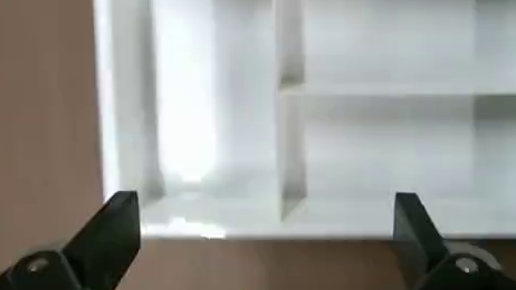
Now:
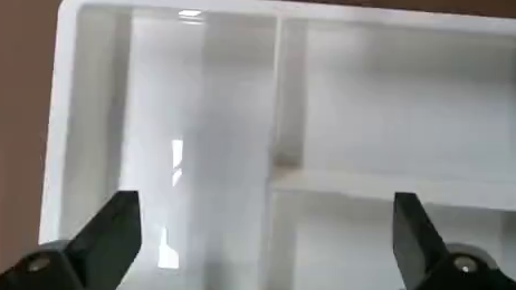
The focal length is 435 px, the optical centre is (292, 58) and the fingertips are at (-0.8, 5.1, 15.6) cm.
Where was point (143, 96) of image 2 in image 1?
[168, 37]
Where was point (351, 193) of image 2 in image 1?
[349, 97]
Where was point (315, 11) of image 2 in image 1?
out of view
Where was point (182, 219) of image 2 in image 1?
[212, 134]
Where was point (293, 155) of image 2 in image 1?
[296, 72]
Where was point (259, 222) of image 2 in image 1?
[273, 132]
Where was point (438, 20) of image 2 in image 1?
out of view
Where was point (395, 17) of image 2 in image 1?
out of view
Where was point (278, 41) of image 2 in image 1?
out of view
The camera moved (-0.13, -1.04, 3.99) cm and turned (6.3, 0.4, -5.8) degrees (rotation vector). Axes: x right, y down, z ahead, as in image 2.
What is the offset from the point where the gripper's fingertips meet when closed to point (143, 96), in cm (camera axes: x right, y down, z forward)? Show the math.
Match in image 1: (168, 37)
Lens distortion: small
Without the rotation = (168, 37) rotated by (-6.3, -0.4, 5.8) degrees = (165, 72)
Shift in y = 72 - 96 = -24 px
Pixels from centre = 72 - 58 = 14 px
Depth = (focal length * move down - pixels from centre * move ahead) / shift = (435 * (-1.04) - 14 * 3.99) / (-24) = (-452.4 - 55.86) / (-24) = -508.26 / (-24) = 21.2 cm
Right of the camera = (x - centre x) * depth / focal length = (143 - 292) * 21.2 / 435 = -7.3 cm
Down from the camera = (y - centre y) * depth / focal length = (96 - 58) * 21.2 / 435 = 1.9 cm
From the fingertips = (right, down, depth) - fingertips = (-7.3, 1.9, 21.2) - (-0.8, 5.1, 15.6) = (-6.5, -3.2, 5.6) cm
Would closing now pinch that exact spot? no
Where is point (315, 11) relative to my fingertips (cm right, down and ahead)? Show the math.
Match in image 1: out of view, so can't triangulate
Estimated depth ≈ 17.8 cm
Right of the camera = (x - centre x) * depth / focal length = (315 - 292) * 17.8 / 435 = 0.9 cm
Down from the camera = (y - centre y) * depth / focal length = (11 - 58) * 17.8 / 435 = -1.9 cm
From the fingertips = (right, down, depth) - fingertips = (0.9, -1.9, 17.8) - (-0.8, 5.1, 15.6) = (1.7, -7.0, 2.2) cm
Would closing now pinch that exact spot? no
